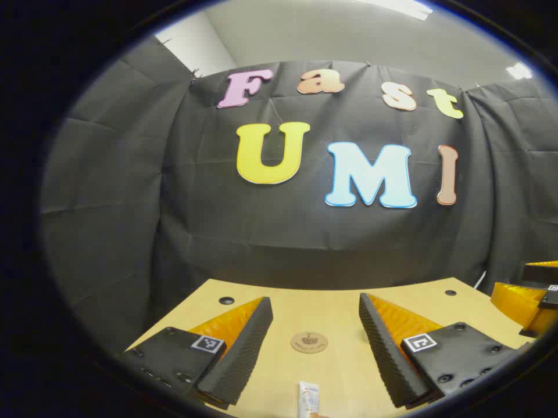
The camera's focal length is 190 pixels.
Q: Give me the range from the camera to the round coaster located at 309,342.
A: 0.391 meters
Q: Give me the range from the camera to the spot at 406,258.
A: 0.689 meters
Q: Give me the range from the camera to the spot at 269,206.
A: 0.823 meters
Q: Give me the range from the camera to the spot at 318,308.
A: 0.575 meters
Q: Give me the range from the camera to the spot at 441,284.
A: 0.545 meters
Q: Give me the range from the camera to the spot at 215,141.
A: 0.906 meters
